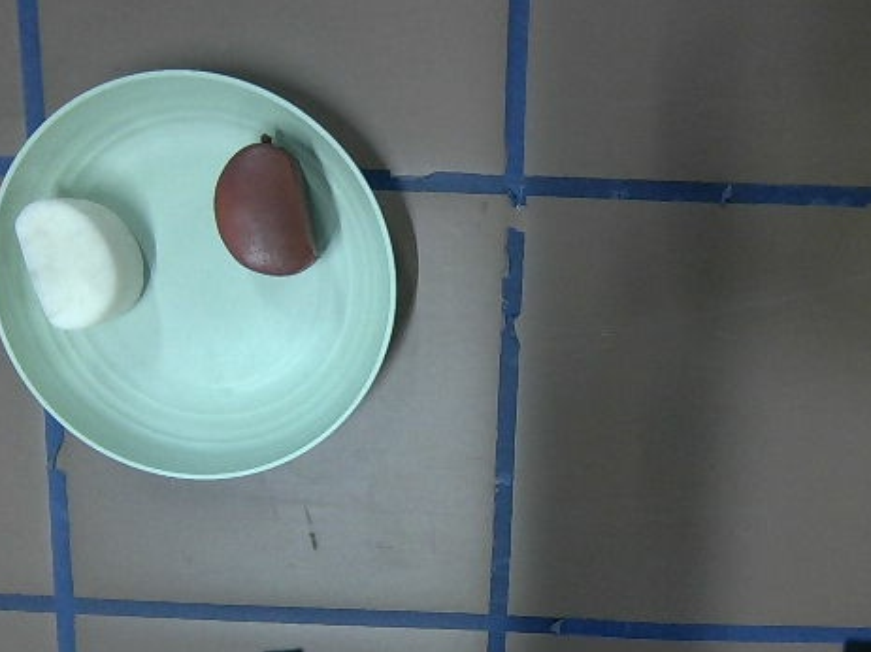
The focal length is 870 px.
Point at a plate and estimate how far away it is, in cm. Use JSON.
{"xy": [234, 364], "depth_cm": 45.6}
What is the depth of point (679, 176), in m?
0.437
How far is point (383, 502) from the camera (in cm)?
47.4
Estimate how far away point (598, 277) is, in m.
0.448
